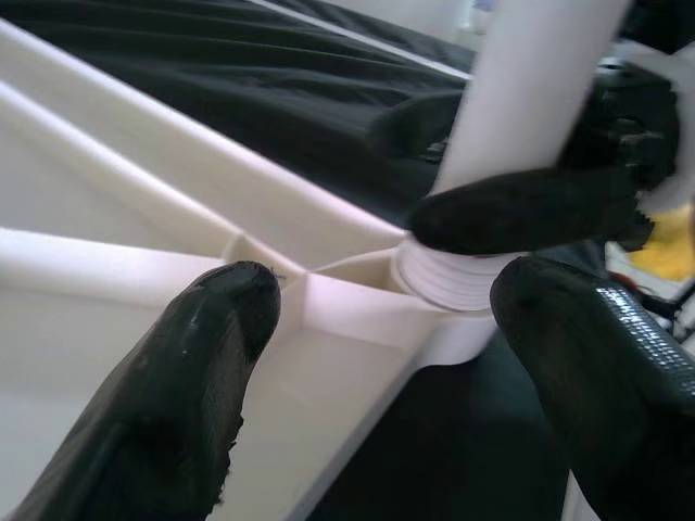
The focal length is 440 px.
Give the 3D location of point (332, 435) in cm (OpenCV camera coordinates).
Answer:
(-0.8, 6.7, 16.6)

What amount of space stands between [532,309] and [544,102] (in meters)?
0.09

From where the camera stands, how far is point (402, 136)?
0.645ft

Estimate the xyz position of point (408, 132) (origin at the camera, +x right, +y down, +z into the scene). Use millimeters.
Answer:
(24, -56, 196)

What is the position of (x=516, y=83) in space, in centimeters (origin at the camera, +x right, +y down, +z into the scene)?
(5.2, -5.6, 14.0)

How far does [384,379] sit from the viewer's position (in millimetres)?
192

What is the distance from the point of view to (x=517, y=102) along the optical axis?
14.2 centimetres

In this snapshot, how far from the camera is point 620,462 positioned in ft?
0.20

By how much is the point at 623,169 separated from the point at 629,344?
0.348 feet

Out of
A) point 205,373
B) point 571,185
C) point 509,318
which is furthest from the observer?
point 571,185

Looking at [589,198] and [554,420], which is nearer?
[554,420]

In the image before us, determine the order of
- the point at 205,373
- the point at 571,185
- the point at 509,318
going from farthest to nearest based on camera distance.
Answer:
the point at 571,185 → the point at 509,318 → the point at 205,373

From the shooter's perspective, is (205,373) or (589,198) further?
(589,198)

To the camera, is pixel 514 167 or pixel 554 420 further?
pixel 514 167

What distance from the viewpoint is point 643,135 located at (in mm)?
151

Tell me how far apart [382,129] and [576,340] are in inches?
5.75

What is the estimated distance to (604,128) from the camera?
0.15 meters

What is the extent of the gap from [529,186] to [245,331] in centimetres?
10.2

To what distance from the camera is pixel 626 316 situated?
0.07m

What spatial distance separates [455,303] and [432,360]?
37 mm

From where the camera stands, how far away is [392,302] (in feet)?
0.62

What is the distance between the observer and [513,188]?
13.9cm
